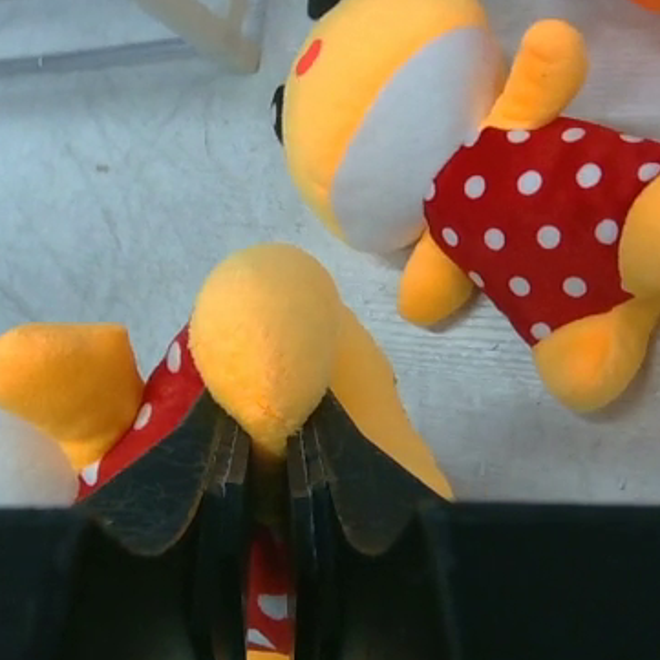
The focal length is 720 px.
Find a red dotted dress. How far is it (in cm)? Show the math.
Position in the image: (525, 205)
Endpoints: (499, 310), (585, 124)
Span in pixels = √((585 − 499)² + (310 − 124)²) = 205 px
Real span ≈ 7.4 cm
Distance = focal length × real span ÷ span in pixels = 720 × 7.4 ÷ 205 = 26.0 cm
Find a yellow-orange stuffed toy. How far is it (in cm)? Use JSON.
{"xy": [33, 425], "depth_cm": 16.5}
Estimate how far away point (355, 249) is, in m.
0.318
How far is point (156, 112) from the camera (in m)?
0.430
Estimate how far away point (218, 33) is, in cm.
36.8
